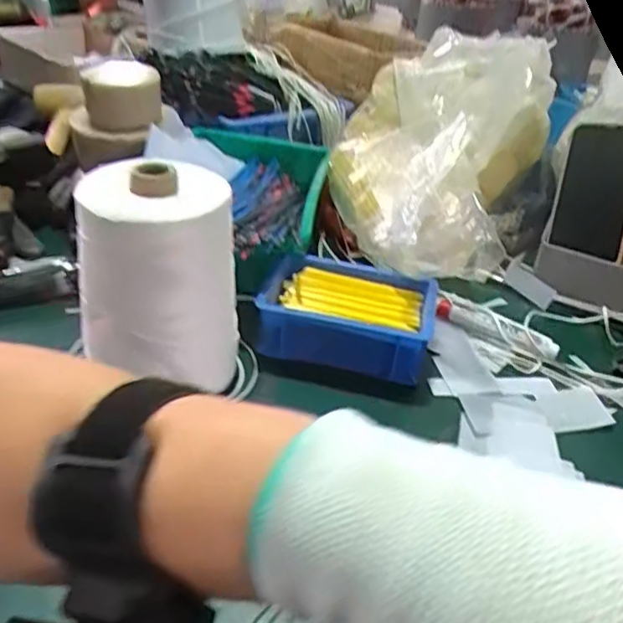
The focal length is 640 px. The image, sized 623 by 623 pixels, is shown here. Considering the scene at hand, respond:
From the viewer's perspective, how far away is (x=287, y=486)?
151 mm

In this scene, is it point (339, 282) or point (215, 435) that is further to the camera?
point (339, 282)

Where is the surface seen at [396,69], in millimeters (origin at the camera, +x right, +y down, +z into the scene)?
(103, -295, 780)

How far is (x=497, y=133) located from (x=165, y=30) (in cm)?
43.6

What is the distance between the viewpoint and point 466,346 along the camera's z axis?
23.01 inches

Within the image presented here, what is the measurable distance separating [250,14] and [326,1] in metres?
0.284

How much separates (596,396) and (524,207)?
26.7 cm

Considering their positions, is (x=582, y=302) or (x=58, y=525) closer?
(x=58, y=525)

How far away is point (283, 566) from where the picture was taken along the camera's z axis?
14.7cm

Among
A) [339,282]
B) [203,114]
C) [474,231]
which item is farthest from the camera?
[203,114]

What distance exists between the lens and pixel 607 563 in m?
0.128

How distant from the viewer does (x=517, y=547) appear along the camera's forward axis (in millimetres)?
132

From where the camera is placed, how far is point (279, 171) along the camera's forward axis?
732 mm

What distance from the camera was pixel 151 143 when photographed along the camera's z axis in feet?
2.077

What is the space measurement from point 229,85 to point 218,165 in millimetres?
95

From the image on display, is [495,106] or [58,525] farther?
[495,106]

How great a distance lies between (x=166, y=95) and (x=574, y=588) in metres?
0.765

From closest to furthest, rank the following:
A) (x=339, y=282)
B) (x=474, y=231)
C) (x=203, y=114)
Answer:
(x=474, y=231) < (x=339, y=282) < (x=203, y=114)

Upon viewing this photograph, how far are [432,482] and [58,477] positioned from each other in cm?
10.4

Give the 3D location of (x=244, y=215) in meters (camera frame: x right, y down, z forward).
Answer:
(-0.061, -0.087, 0.579)

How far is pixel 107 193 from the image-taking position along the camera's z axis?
0.445 m

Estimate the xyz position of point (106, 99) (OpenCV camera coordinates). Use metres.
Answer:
(-0.197, -0.204, 0.615)

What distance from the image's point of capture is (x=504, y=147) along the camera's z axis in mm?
680
